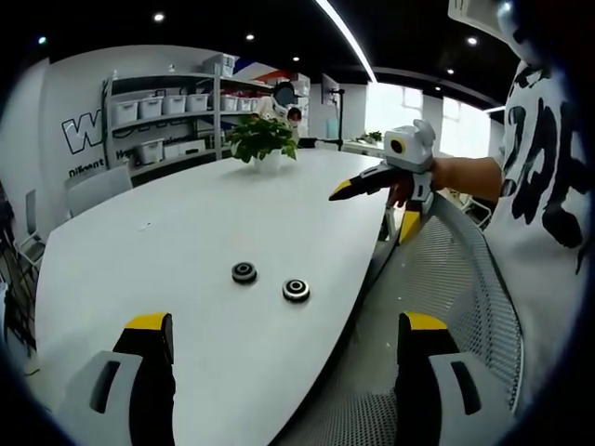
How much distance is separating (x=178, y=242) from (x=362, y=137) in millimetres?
4555

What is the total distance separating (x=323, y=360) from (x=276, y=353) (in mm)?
60

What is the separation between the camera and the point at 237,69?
267.8cm

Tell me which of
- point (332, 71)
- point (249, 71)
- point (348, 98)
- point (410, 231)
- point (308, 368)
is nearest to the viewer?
point (308, 368)

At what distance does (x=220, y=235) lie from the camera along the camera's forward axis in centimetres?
45.4

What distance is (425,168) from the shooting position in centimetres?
24.1

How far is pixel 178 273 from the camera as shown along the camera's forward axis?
1.077ft

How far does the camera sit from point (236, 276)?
31.4 centimetres

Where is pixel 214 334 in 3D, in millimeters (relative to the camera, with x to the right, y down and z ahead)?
(-110, 151, 229)

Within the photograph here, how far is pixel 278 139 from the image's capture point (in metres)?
0.869

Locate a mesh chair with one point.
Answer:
[446,279]

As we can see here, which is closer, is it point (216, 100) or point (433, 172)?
point (433, 172)

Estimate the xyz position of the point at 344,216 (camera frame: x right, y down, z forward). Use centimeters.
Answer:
(14.8, -2.8, 55.6)

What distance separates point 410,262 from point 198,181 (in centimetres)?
92.7

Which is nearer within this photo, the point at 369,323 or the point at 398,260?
the point at 369,323

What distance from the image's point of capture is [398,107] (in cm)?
403.6

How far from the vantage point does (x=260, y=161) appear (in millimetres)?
946

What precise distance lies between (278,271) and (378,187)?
0.233 metres
